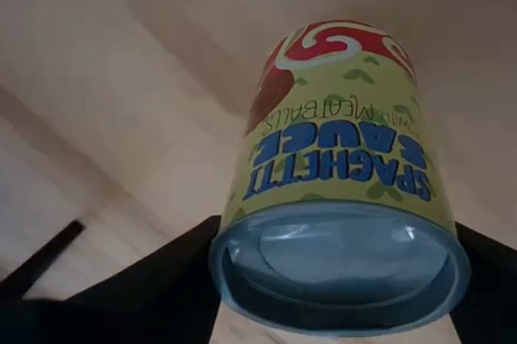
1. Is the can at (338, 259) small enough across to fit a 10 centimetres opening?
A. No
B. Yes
B
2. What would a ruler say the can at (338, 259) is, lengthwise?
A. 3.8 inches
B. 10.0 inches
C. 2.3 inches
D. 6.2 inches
A
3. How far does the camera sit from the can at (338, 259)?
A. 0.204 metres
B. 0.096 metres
B
